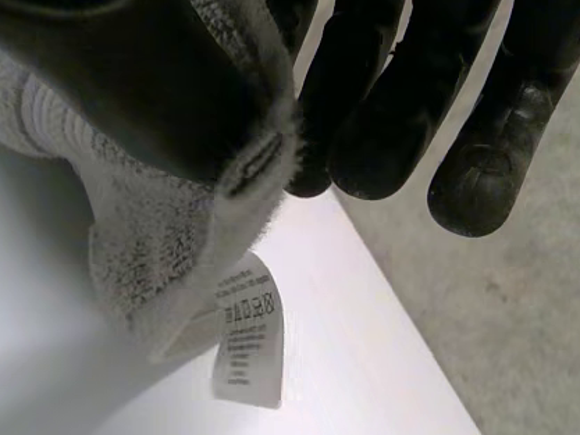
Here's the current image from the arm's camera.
Tell me the distance from the camera to the point at (515,330). Answer in m.
0.623 metres
Estimate depth: the point at (555,259). Answer in m.
0.597 metres
If you stretched a string from the point at (550,320) straight to the point at (515,330), how long would it be, in m?
0.040 metres
The point at (555,259) from the point at (360,317), distance, in m?
0.226 metres
how about the point at (360,317), is it farther than 1 metre from the camera
Return a boolean.
false
